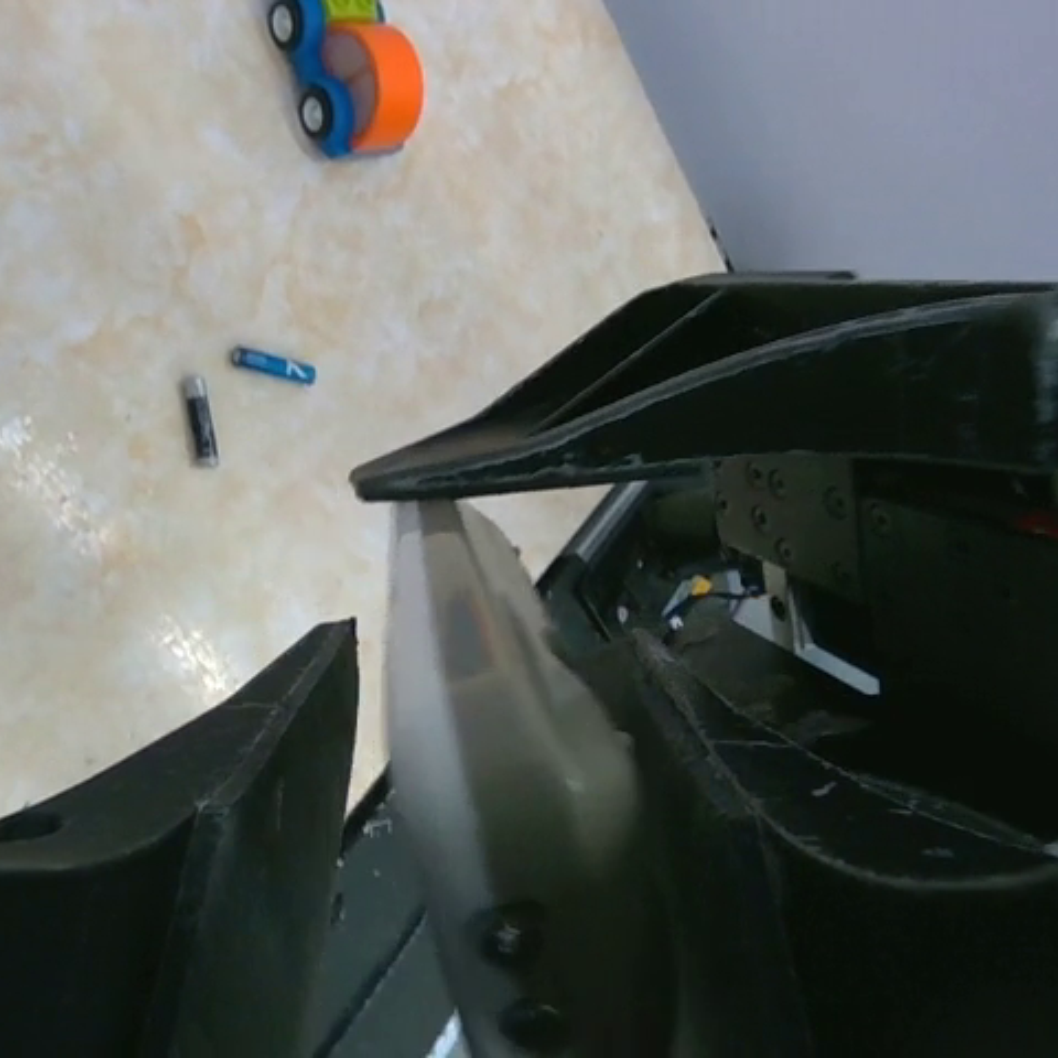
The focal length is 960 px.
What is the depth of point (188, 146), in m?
0.465
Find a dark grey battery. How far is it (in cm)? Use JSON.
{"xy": [192, 384], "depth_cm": 45.0}
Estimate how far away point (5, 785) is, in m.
0.381
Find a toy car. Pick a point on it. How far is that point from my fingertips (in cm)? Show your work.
Where the fingertips would meet: at (478, 653), depth ~ 14.9 cm
Toy car: at (349, 54), depth ~ 48.7 cm
Ahead = object depth - fingertip depth = 48.7 - 14.9 = 33.8 cm
Right of the fingertips ~ -6.6 cm
Down from the fingertips ~ -26.4 cm
Total distance = sqrt(ahead**2 + right**2 + down**2) = sqrt(33.8**2 + (-6.6)**2 + (-26.4)**2) = 43.4 cm
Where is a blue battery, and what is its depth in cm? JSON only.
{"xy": [296, 373], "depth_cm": 48.7}
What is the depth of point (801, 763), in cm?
9.2
